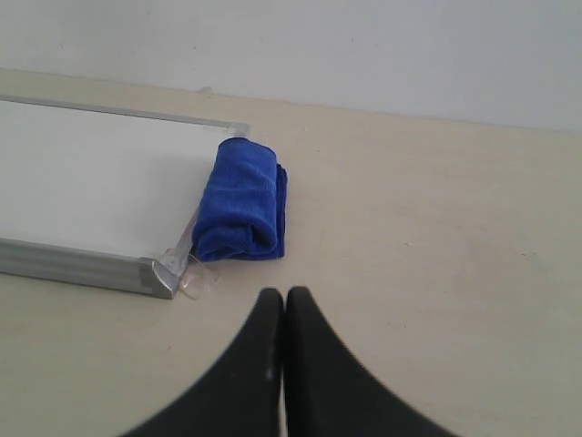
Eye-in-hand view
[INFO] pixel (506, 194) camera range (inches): 20
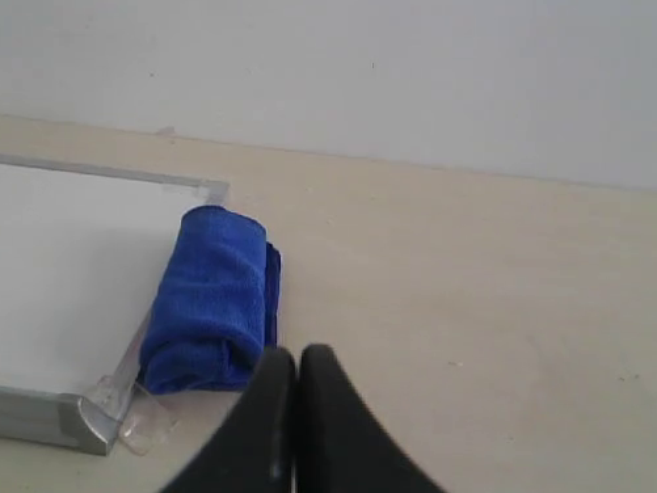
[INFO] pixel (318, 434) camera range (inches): 3
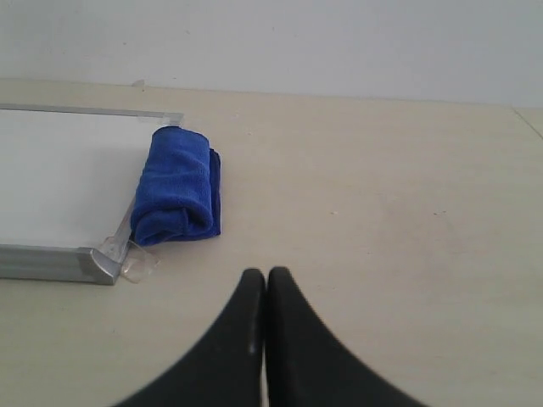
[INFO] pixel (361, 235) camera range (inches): 16
